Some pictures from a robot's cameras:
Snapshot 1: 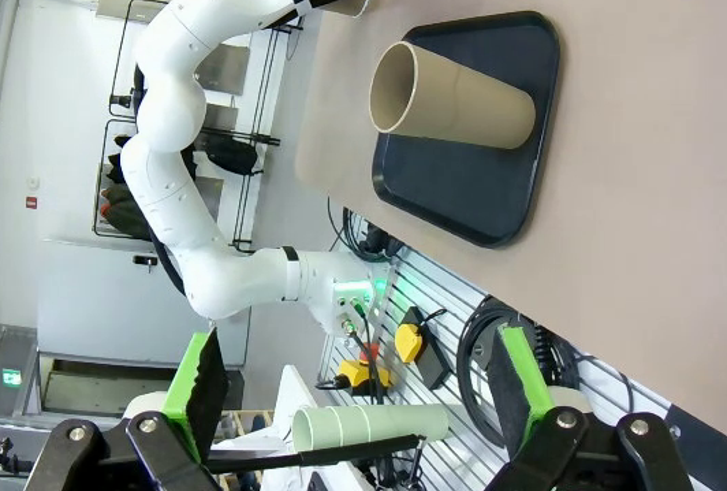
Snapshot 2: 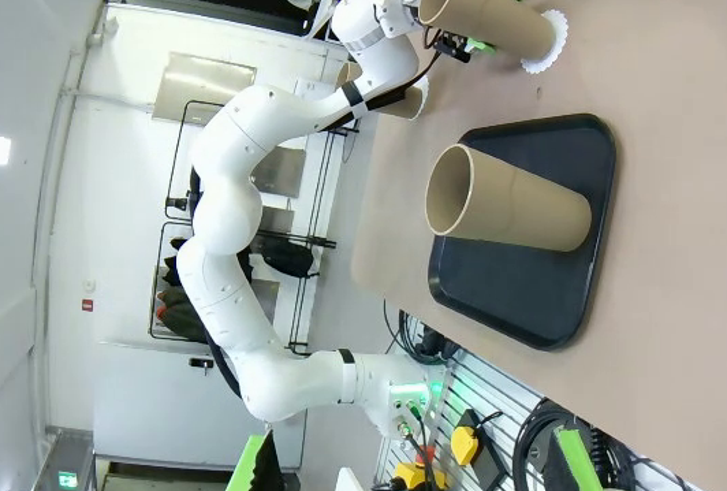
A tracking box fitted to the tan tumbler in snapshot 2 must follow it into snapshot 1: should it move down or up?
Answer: up
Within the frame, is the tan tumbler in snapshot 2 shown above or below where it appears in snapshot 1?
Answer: below
